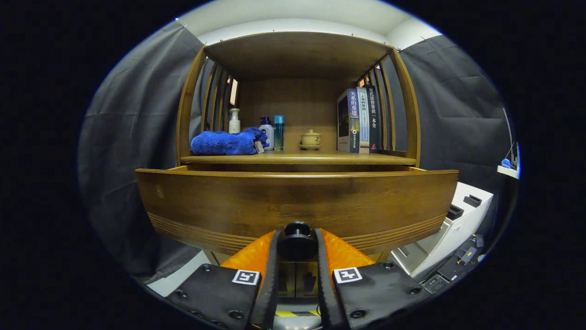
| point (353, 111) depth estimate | 428 mm |
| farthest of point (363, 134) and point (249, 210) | point (363, 134) |
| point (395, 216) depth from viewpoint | 163 mm |
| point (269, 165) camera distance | 307 mm |
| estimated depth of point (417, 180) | 156 mm |
